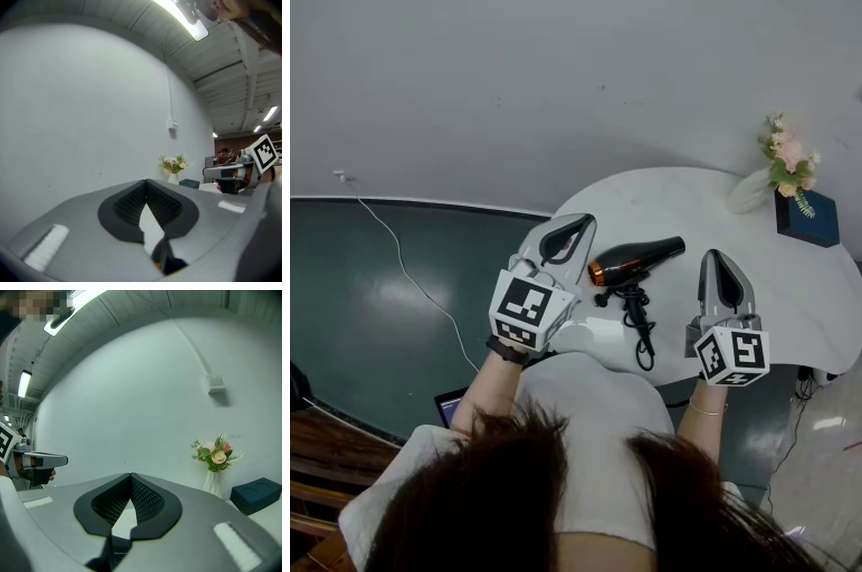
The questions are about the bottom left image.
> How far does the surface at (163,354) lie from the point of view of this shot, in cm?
45.5
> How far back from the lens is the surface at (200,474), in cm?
34.5
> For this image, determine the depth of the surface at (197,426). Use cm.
37.2
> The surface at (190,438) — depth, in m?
0.379
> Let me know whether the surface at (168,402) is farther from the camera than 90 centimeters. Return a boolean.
false
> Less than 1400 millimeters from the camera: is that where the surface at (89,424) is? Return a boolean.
true
